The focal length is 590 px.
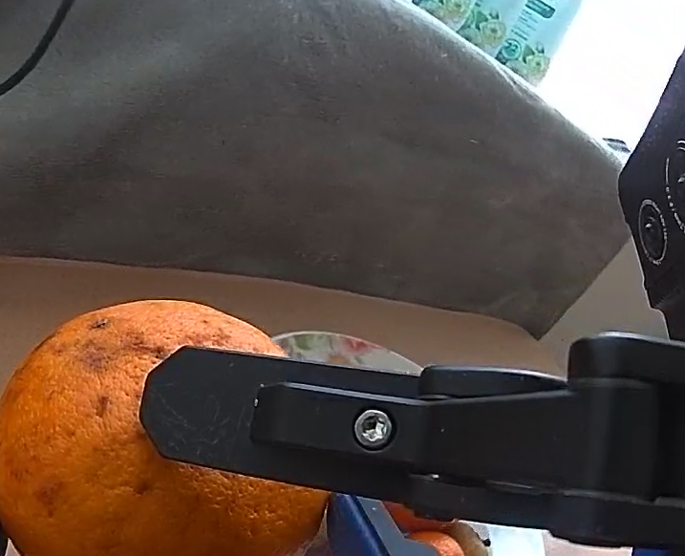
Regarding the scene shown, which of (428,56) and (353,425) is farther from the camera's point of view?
(428,56)

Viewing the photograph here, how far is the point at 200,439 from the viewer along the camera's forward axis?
8.2 centimetres

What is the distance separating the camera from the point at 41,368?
0.095 meters

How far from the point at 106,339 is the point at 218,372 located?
0.029 meters

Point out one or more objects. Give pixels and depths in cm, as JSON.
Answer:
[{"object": "large speckled orange", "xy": [156, 463], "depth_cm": 8.7}]

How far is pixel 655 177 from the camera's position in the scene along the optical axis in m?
0.147

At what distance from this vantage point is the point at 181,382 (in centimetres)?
8.5

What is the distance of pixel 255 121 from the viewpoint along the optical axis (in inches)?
9.91

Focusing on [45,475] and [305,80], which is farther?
[305,80]

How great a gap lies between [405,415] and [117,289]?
0.743ft

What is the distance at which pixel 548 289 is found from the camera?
506 mm

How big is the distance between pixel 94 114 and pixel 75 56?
0.025m

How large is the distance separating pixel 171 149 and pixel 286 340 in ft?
0.340

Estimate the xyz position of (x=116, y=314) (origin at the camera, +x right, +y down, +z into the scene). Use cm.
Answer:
(-4.4, 0.7, 10.8)

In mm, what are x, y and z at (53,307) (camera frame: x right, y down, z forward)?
(-129, 12, 241)

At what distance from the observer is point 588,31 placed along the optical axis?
0.599 m

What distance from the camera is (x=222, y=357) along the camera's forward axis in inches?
3.34

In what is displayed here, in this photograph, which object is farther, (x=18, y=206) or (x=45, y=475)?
(x=18, y=206)
